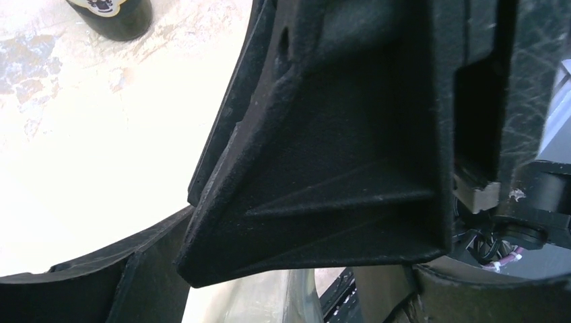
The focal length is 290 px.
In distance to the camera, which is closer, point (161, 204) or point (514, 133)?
point (514, 133)

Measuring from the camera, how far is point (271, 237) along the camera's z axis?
8.2 centimetres

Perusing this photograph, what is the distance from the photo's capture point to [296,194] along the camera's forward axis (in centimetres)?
7.4

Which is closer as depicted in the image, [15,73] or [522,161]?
[522,161]

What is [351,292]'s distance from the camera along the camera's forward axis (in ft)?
1.218

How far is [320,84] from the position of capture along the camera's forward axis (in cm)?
6.0

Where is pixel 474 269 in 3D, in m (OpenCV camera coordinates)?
(0.047, 0.027, 0.073)

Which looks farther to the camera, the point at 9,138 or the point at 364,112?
the point at 9,138

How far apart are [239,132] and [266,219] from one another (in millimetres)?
25

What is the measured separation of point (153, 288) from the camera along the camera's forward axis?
9.2 centimetres

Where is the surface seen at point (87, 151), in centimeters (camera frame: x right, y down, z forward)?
(-22.3, -1.3, 31.9)

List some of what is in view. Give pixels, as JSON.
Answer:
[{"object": "glass", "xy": [283, 300]}]

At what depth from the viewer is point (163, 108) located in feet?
1.118

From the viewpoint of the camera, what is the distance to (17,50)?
31.2cm

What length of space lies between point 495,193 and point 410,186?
2.4 cm

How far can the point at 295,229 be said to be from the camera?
81 mm

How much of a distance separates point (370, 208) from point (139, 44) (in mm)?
361

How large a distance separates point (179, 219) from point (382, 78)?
0.312ft
